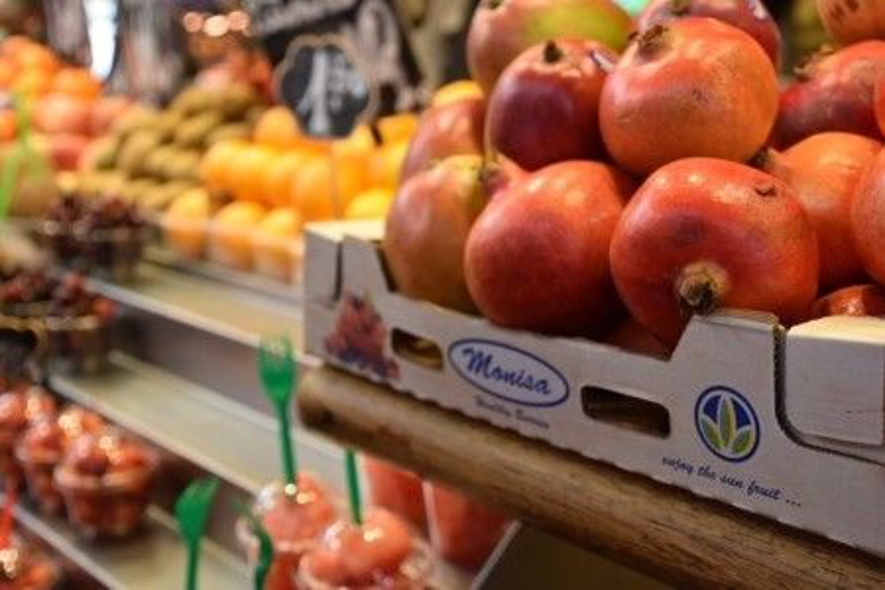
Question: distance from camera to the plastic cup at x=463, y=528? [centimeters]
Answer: Approximately 123.2 centimeters

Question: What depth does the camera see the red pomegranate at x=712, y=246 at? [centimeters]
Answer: Approximately 86.4 centimeters

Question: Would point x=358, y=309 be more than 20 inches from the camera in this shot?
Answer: Yep

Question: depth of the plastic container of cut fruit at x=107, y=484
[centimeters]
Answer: Approximately 157.2 centimeters

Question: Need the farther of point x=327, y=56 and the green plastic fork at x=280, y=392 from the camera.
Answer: Point x=327, y=56

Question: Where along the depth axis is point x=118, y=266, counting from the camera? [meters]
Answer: Approximately 1.974 meters

